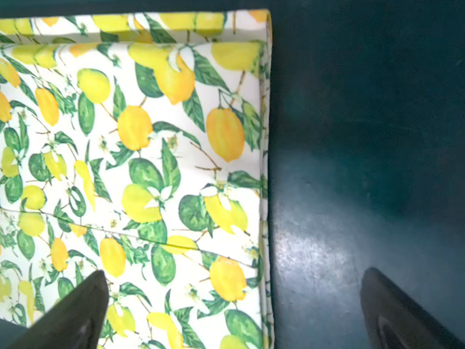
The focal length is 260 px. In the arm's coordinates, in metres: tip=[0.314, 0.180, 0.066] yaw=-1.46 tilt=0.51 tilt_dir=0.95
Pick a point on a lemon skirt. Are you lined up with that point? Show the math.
Lemon skirt: pixel (88, 128)
Where the gripper would land: (258, 233)
Gap right in the picture ~ -0.104 m
Gap up in the picture ~ 0.048 m
Picture right, in the arm's axes = (cos(yaw), sin(yaw)) = (cos(-1.46), sin(-1.46)) = (0.111, -0.994)
Picture up, in the arm's axes = (-sin(yaw), cos(yaw)) = (0.994, 0.111)
Move = gap right * picture right + gap up * picture up = -0.104 * (0.111, -0.994) + 0.048 * (0.994, 0.111) = (0.036, 0.109) m
Goal = tip + move = (0.314, 0.180) + (0.036, 0.109) = (0.350, 0.289) m
Length of the move = sqrt(0.036**2 + 0.109**2) = 0.115 m
Lined up (within 0.02 m)? 0.115 >= 0.02, so no
